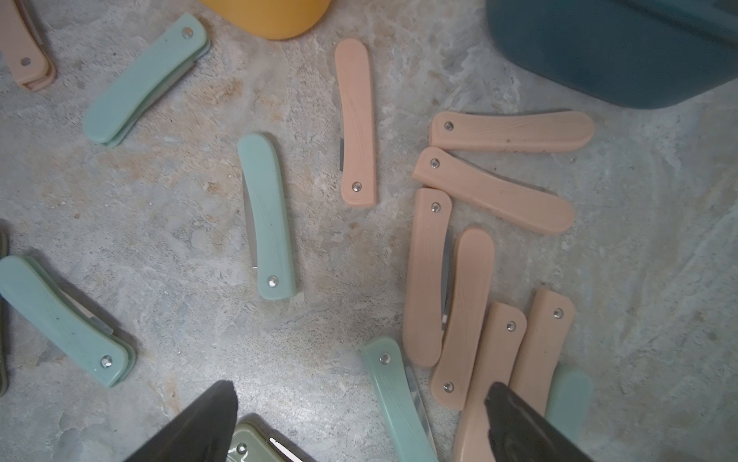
Input: Which horizontal direction in the image must a gripper holding the teal knife located at <173, 53> go to deliver it to the peach knife located at <554, 132>, left or right?
Output: right
Input: To slide the teal knife located at <173, 53> horizontally in the image until it touches the peach knife located at <554, 132>, which way does the teal knife located at <173, 53> move, left or right?
Output: right
Input: With a dark bar growing down from the image's top, would the peach knife located at <554, 132> stay uncovered longer than the teal knife located at <173, 53>?
Output: yes
